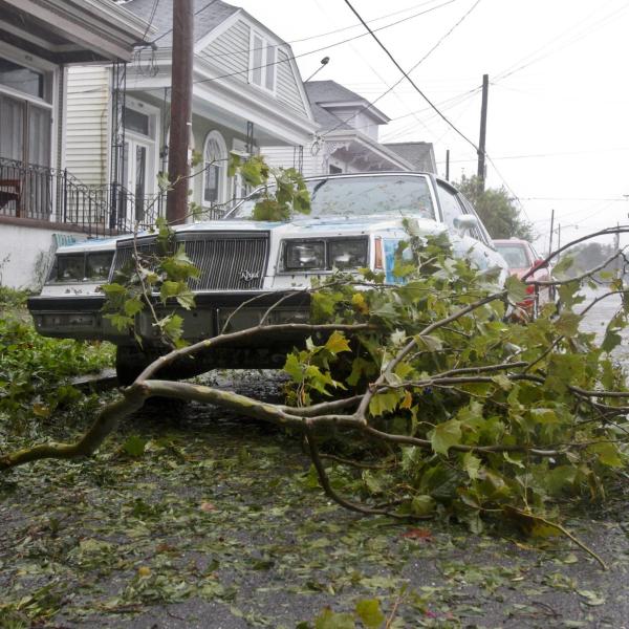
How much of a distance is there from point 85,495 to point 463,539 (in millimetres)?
1713

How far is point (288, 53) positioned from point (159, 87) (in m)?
7.70

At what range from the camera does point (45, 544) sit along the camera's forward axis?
3.22 meters

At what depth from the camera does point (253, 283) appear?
4.98m

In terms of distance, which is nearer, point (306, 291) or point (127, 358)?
point (306, 291)

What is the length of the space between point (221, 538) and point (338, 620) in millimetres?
1313

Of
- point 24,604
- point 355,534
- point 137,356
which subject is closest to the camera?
point 24,604

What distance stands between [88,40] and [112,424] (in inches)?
513

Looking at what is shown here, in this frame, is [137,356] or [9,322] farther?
[9,322]

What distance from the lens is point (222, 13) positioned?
72.6 feet

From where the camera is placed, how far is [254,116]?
22.1 meters

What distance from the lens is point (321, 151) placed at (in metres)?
29.5

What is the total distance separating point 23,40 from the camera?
15.4 meters

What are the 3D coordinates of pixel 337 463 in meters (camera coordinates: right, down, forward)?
(0.11, 0.76, 4.41)

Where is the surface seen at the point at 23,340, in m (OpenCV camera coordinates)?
(-2.82, 0.25, 8.45)

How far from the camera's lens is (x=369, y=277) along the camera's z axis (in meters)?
4.59

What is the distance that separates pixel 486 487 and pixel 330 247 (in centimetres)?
188

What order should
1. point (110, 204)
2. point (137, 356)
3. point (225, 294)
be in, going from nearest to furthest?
point (225, 294) → point (137, 356) → point (110, 204)

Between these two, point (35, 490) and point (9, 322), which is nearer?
point (35, 490)

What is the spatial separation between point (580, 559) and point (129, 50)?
14.7 m

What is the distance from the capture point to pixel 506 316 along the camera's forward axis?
5285 mm

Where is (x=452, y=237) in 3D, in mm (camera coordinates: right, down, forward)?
(998, -558, 6305)

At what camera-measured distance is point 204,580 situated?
2898 millimetres
